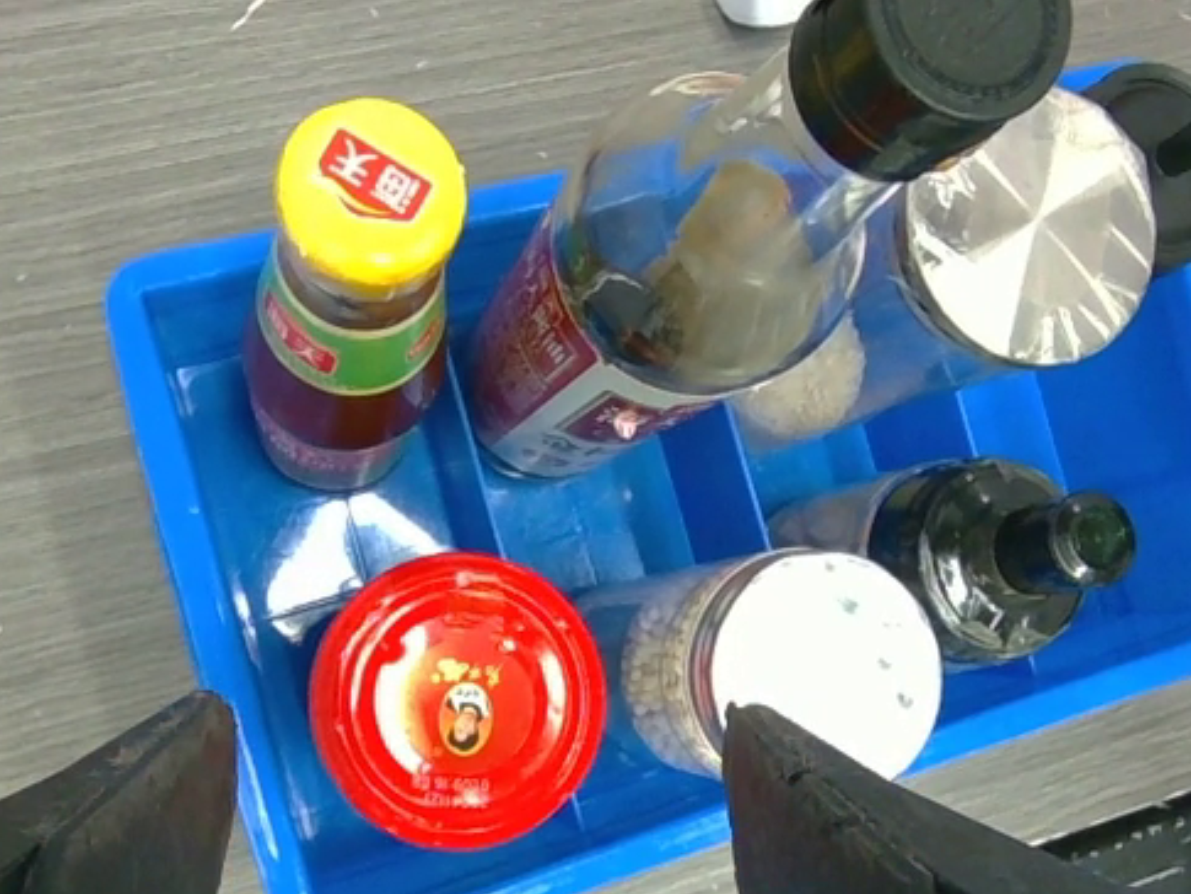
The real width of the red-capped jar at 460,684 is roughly 6 cm.
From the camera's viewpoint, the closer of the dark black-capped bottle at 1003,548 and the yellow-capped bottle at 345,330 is the yellow-capped bottle.
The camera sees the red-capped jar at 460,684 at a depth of 23 cm.
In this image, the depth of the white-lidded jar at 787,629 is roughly 23 cm.
